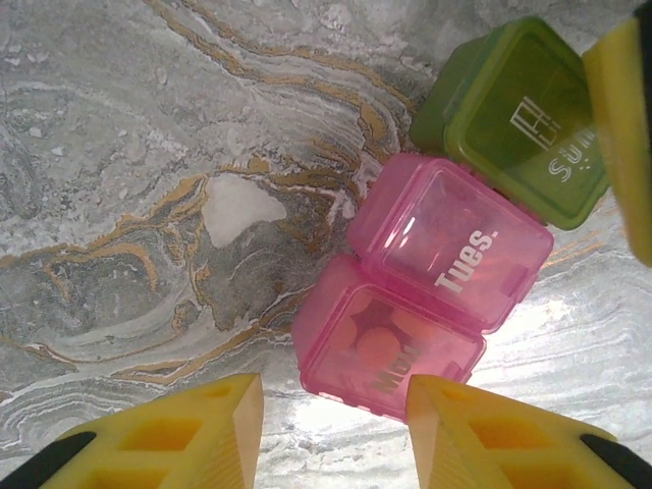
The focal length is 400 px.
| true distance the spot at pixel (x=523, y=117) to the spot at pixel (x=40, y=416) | 14.9cm |
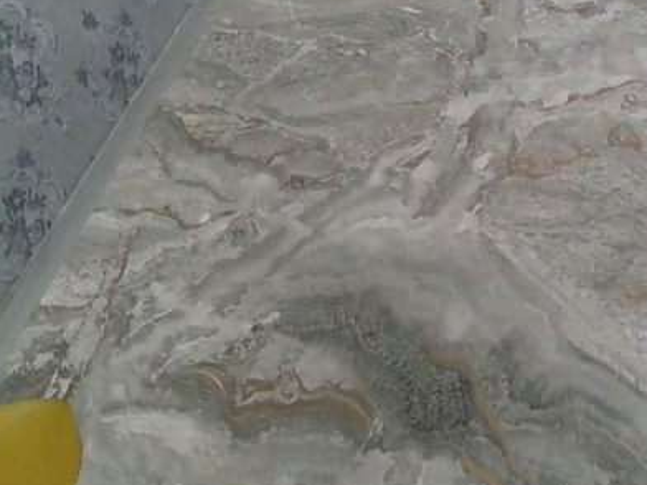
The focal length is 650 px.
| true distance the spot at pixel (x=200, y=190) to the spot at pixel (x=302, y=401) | 11.8cm |
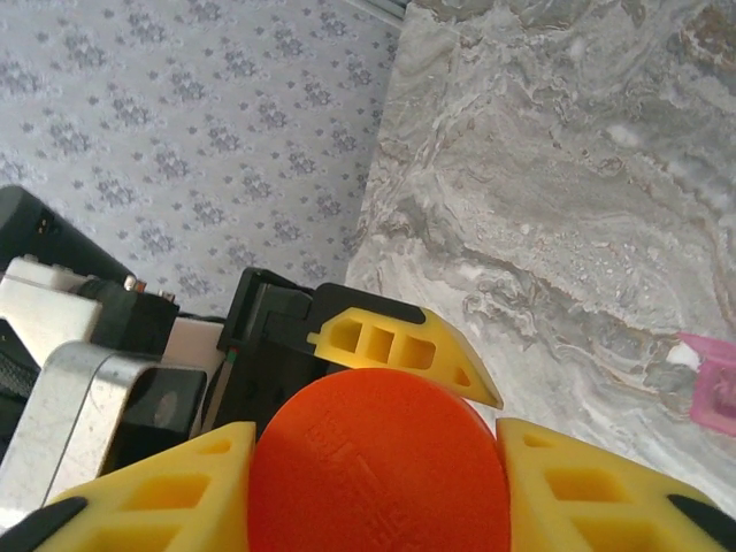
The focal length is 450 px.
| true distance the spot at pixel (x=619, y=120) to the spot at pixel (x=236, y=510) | 40.7cm |
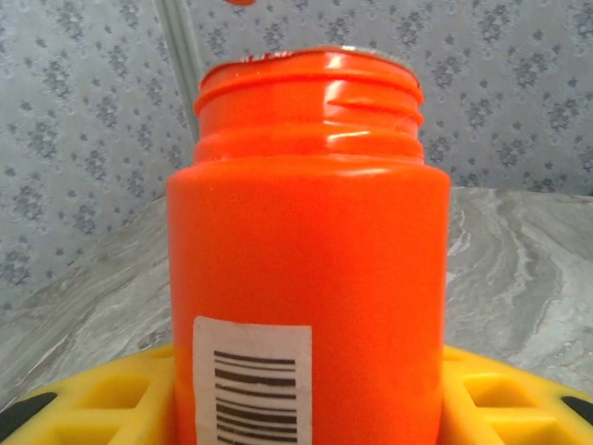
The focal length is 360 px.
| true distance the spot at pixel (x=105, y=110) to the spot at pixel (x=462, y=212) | 57.3cm |
